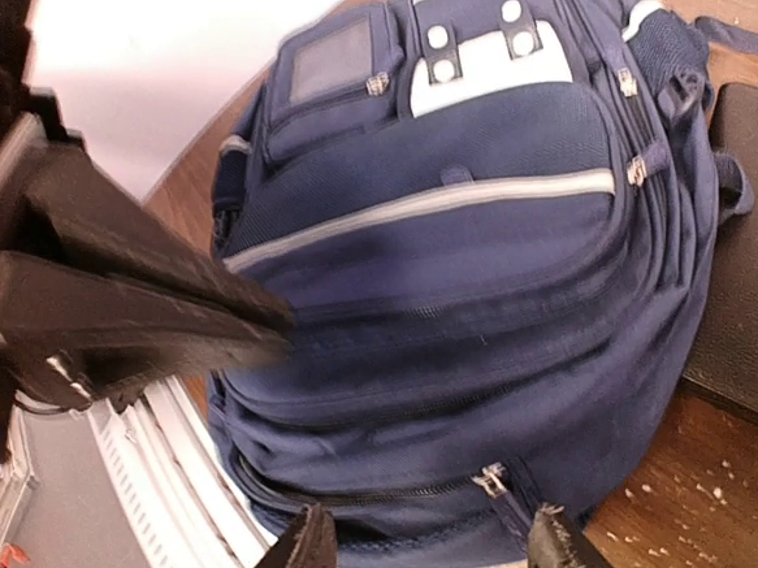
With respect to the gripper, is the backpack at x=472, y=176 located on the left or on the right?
From what I can see, right.
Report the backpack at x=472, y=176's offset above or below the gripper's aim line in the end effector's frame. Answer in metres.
It's 0.054 m up in the gripper's frame.
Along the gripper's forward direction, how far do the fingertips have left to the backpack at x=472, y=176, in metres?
I'd say 0.151 m.
